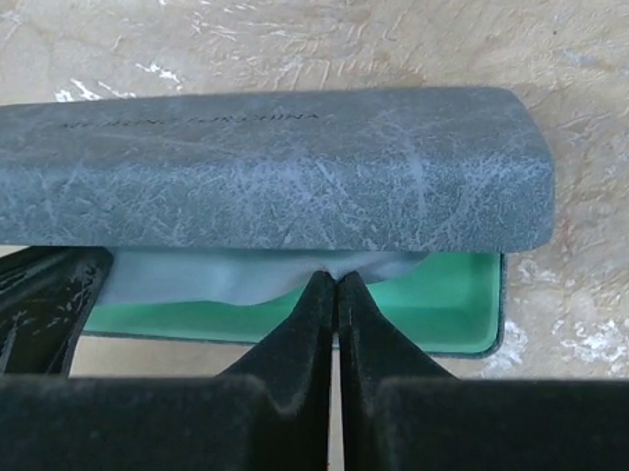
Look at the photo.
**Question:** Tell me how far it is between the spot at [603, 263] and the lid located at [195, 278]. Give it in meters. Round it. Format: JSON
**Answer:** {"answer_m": 0.13}

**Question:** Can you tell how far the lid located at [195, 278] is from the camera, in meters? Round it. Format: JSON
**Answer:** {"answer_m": 0.18}

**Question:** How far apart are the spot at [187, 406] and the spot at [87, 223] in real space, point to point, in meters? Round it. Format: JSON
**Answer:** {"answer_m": 0.08}

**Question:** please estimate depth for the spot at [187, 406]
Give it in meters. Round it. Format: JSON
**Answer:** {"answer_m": 0.03}

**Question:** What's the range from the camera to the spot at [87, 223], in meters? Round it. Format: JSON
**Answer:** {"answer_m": 0.11}

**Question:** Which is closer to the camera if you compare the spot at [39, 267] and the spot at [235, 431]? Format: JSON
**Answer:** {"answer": "spot at [235, 431]"}

